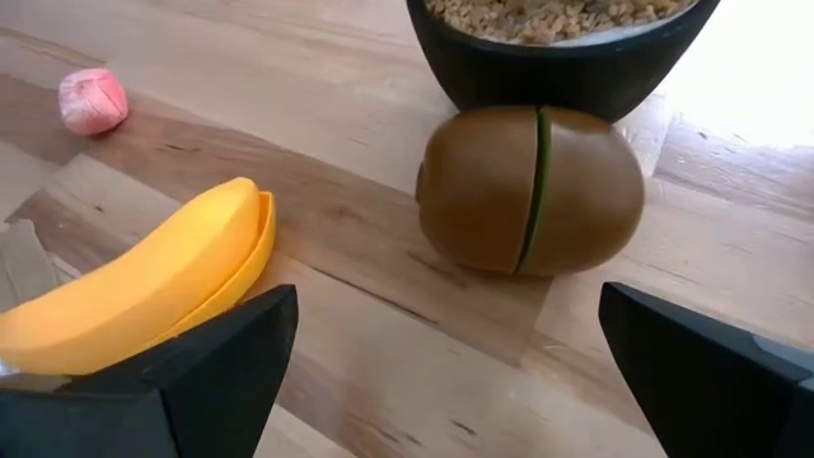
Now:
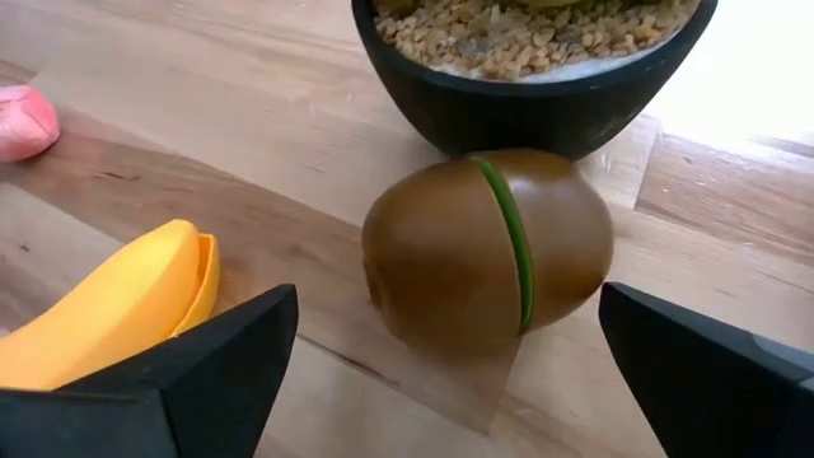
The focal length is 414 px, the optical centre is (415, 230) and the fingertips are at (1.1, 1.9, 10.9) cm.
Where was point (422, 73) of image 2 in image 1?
[469, 40]
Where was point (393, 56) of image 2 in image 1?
[442, 27]
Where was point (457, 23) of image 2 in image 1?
[497, 2]
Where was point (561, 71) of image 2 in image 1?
[590, 37]
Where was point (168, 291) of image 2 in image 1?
[234, 237]
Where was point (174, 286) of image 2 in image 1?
[240, 233]
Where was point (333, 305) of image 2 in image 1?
[375, 257]
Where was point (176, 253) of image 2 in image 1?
[239, 207]
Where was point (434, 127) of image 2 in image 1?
[475, 92]
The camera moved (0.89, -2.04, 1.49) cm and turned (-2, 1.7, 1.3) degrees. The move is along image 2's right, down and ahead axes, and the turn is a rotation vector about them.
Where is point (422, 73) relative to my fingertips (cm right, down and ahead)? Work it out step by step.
Same point in image 1: (469, 40)
Lens distortion: small
Without the rotation = (469, 40) rotated by (2, -1.7, -1.3) degrees = (453, 22)
Shift in y = 22 - 73 = -51 px
Pixels from centre = 22 - 230 = -208 px
Depth = (focal length × move down - pixels from centre × move ahead) / shift = (414 × (-2.04) - (-208) × 1.49) / (-51) = (-844.56 - (-309.92)) / (-51) = -534.64 / (-51) = 10.5 cm
Right of the camera = (x - centre x) × depth / focal length = (422 - 415) × 10.5 / 414 = 0.2 cm
Down from the camera = (y - centre y) × depth / focal length = (73 - 230) × 10.5 / 414 = -4.0 cm
From the fingertips = (right, down, depth) - fingertips = (0.2, -4.0, 10.5) - (1.1, 1.9, 10.9) = (-0.9, -5.9, -0.4) cm
If I closed now, would that point be between the fingertips? no
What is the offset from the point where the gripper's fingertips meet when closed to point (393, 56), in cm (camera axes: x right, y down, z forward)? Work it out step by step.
Same point in image 1: (442, 27)
Lens distortion: small
Without the rotation = (442, 27) rotated by (2, -1.7, -1.3) degrees = (425, 9)
Shift in y = 9 - 56 = -47 px
Pixels from centre = 9 - 230 = -221 px
Depth = (focal length × move down - pixels from centre × move ahead) / shift = (414 × (-2.04) - (-221) × 1.49) / (-47) = (-844.56 - (-329.29)) / (-47) = -515.27 / (-47) = 11.0 cm
Right of the camera = (x - centre x) × depth / focal length = (393 - 415) × 11.0 / 414 = -0.6 cm
Down from the camera = (y - centre y) × depth / focal length = (56 - 230) × 11.0 / 414 = -4.6 cm
From the fingertips = (right, down, depth) - fingertips = (-0.6, -4.6, 11.0) - (1.1, 1.9, 10.9) = (-1.7, -6.5, 0.1) cm
If I closed now, would that point be between the fingertips? no
